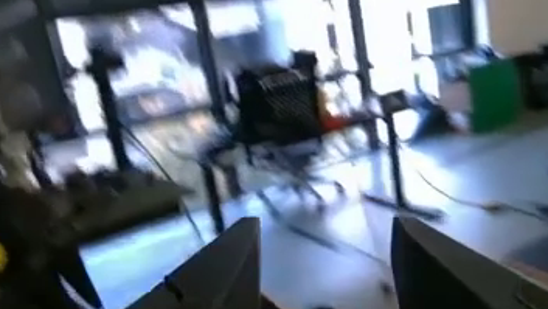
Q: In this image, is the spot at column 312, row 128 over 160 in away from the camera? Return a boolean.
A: false
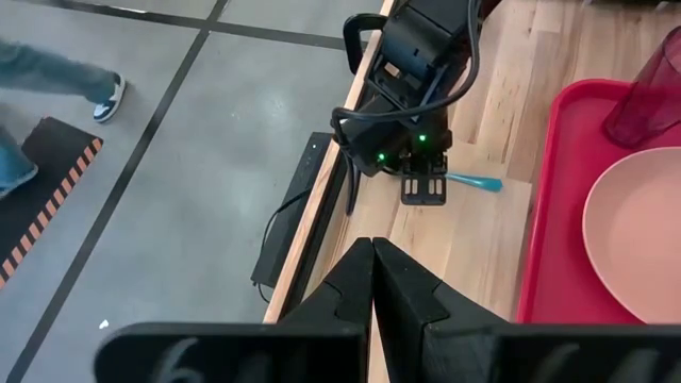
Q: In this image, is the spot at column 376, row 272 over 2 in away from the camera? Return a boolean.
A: true
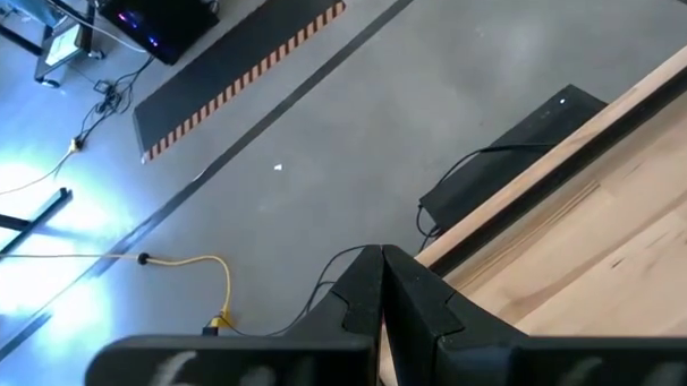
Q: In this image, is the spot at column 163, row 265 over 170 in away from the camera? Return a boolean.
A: false
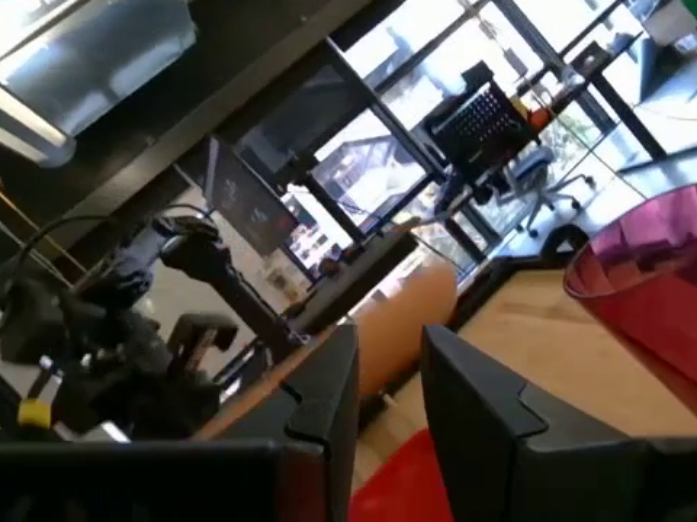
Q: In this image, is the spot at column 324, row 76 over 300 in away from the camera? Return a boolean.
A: false
